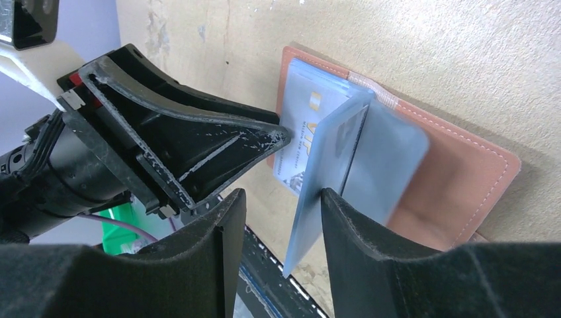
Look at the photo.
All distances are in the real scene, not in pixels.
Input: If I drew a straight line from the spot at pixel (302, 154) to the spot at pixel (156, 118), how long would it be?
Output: They're about 9.7 centimeters apart.
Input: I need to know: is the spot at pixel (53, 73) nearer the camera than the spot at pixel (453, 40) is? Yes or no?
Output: No.
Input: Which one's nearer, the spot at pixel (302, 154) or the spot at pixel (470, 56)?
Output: The spot at pixel (470, 56) is closer to the camera.
